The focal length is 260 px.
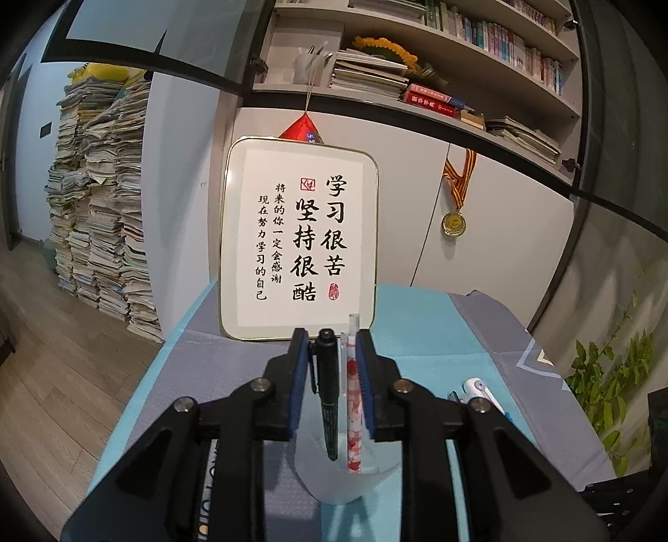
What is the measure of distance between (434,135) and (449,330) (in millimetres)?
458

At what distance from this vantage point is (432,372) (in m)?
0.281

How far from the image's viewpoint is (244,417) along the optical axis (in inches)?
2.38

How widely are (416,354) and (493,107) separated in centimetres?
92.0

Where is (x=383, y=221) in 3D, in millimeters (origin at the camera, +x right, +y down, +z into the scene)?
(117, -123, 605)

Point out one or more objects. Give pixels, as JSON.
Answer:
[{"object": "black marker", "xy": [328, 396]}, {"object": "red-patterned pen", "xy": [354, 409]}]

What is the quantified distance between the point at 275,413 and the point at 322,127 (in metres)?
0.571

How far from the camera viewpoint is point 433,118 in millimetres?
500

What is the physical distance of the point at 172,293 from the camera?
0.651m

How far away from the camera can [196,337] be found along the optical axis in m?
0.260

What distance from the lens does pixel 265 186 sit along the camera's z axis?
27.4cm

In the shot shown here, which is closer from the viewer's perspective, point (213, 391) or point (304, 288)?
point (213, 391)

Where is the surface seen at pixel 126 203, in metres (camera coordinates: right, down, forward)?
(-0.685, -0.226, 0.610)

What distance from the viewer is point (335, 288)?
12.14 inches

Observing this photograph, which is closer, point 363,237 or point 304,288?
point 304,288

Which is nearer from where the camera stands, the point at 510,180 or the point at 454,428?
the point at 454,428

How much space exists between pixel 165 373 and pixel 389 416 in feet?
0.788

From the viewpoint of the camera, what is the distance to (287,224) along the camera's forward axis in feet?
0.937
